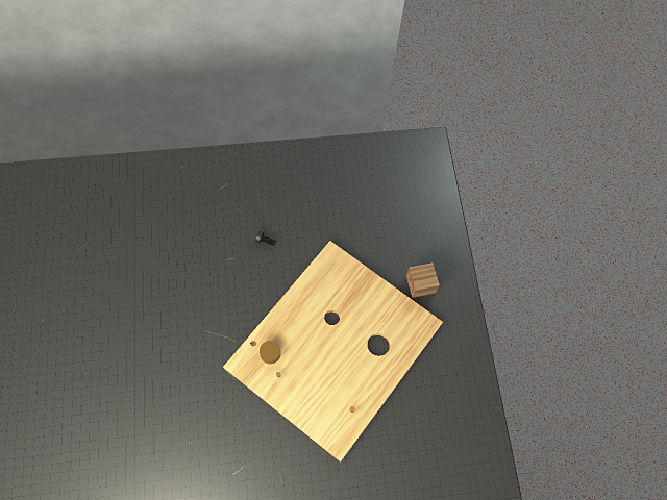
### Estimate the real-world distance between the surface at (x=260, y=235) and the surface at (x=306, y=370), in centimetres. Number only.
19

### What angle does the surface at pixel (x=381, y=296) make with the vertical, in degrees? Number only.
90

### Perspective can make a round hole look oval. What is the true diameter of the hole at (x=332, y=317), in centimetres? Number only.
2

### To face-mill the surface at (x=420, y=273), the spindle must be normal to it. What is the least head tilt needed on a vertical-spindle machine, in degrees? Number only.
0

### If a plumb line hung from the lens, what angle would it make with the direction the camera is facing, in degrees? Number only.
22

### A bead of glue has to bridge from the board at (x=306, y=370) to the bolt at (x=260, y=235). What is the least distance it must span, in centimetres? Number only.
5

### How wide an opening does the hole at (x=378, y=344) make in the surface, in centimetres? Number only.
3

